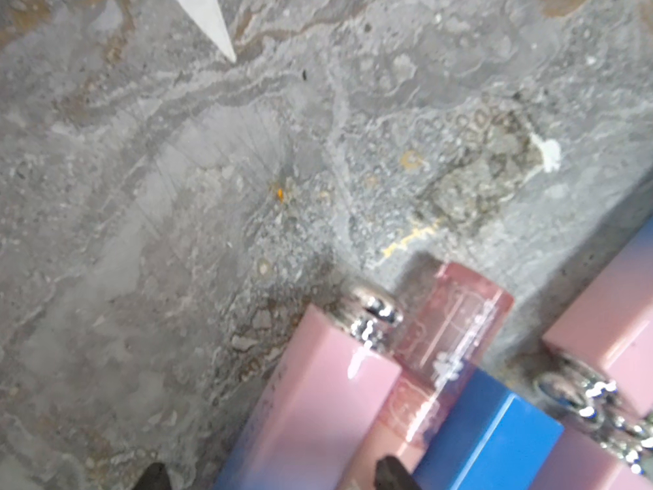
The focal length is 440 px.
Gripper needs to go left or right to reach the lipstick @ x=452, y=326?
right
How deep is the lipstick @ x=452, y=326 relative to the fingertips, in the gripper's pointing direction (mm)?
~17 millimetres
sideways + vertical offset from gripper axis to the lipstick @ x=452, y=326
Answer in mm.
41 millimetres right and 24 millimetres up
